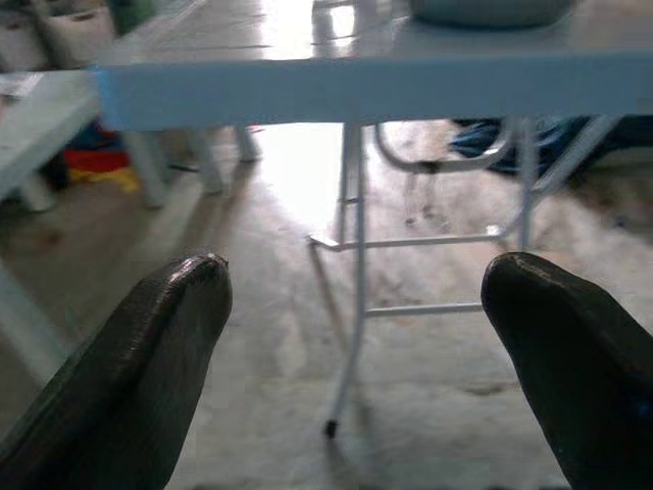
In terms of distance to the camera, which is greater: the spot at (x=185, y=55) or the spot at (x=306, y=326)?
The spot at (x=306, y=326)
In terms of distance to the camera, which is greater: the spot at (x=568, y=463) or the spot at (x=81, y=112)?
The spot at (x=81, y=112)
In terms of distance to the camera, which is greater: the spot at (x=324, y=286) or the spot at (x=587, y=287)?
The spot at (x=324, y=286)
